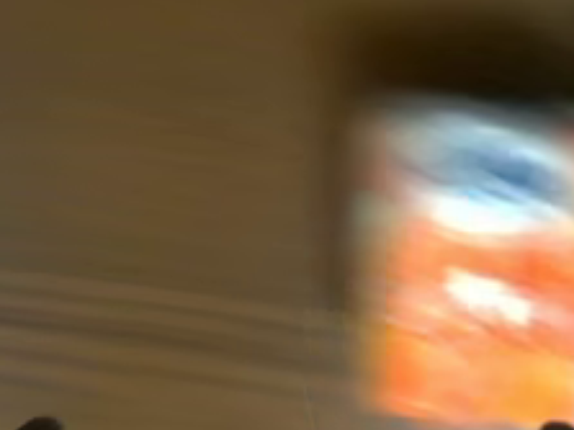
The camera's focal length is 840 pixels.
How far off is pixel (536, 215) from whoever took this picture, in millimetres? Roughly 193 millimetres.
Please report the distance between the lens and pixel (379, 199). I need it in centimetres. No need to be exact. The camera is 20 centimetres from pixel (379, 199).
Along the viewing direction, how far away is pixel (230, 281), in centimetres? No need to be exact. About 22 centimetres from the camera.
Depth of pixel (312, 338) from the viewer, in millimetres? Its depth is about 225 millimetres.
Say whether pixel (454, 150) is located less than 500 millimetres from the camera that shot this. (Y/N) Y
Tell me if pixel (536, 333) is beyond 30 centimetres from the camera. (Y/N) N
